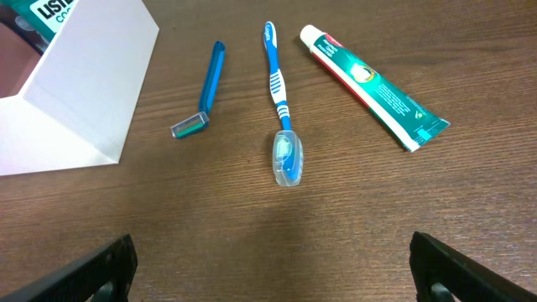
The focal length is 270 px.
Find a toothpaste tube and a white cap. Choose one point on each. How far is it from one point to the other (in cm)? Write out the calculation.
Toothpaste tube: pixel (414, 125), depth ~ 19.1 cm
White cap: pixel (310, 33), depth ~ 24.3 cm
Offset in the image plane ~ 10.8 cm
Depth offset = 24.3 - 19.1 = 5.2 cm
Distance = sqrt(offset in the image plane**2 + depth offset**2) = sqrt(10.8**2 + 5.2**2) = 12.0 cm
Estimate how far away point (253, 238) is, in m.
0.184
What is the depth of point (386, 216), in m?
0.173
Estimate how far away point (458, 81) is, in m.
0.212
